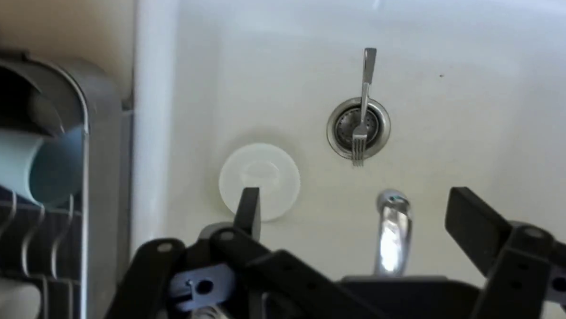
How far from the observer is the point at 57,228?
23.52 inches

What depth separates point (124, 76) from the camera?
621mm

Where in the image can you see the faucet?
(393, 235)

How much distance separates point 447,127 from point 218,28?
427mm

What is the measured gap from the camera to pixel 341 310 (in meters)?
0.073

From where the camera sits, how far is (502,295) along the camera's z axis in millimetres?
79

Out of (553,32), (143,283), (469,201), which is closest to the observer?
(143,283)

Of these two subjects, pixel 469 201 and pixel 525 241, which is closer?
pixel 525 241

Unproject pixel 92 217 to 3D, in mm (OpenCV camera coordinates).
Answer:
(-286, 87, 527)

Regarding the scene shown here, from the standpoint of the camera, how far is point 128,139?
0.613 m

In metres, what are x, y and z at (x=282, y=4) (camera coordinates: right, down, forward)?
(-0.001, -0.252, 0.566)

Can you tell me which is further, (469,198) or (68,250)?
(68,250)

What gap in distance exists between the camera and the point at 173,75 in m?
0.595

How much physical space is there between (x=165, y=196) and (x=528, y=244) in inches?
23.98

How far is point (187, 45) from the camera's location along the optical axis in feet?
1.919

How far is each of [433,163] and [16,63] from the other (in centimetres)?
63.9

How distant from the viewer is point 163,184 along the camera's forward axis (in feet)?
2.084

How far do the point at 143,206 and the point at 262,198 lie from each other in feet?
0.720
